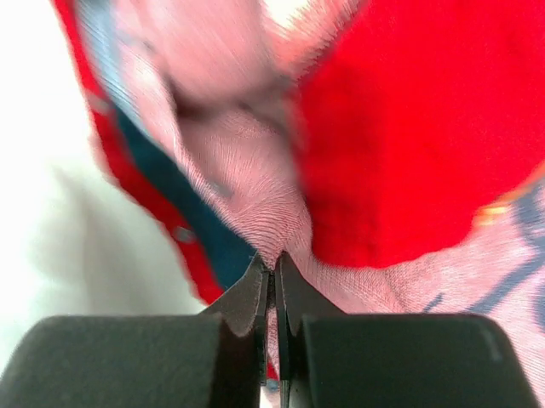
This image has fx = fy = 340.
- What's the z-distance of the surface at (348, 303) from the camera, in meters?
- 0.172 m
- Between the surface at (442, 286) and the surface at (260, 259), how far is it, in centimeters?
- 11.3 cm
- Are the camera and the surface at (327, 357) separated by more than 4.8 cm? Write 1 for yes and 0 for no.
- 0
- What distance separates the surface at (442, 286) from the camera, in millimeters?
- 183 mm
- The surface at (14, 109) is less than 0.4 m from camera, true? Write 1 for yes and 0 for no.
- 1
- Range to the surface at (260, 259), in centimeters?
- 13.0 cm
